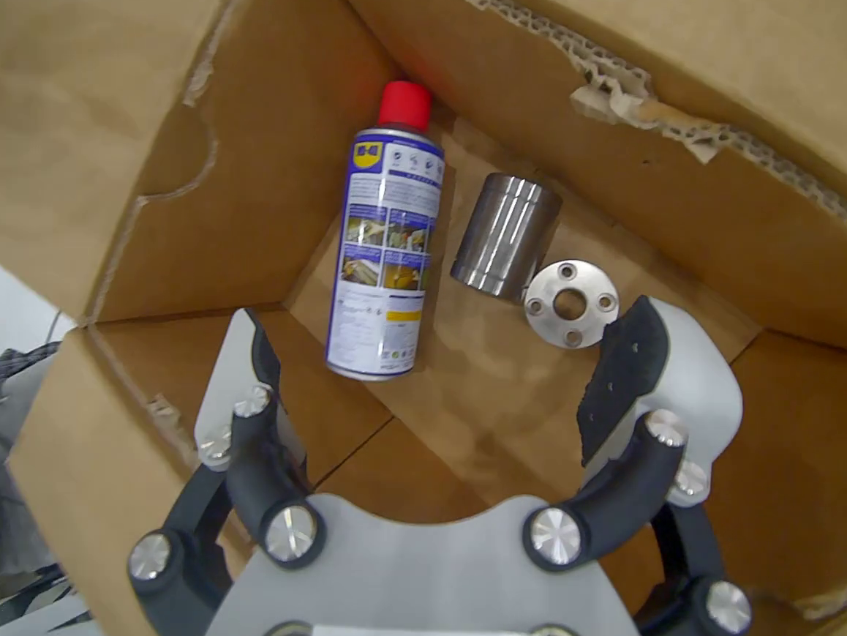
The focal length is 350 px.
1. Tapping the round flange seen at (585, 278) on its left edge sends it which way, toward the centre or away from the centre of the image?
away from the centre
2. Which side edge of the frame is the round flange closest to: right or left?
right
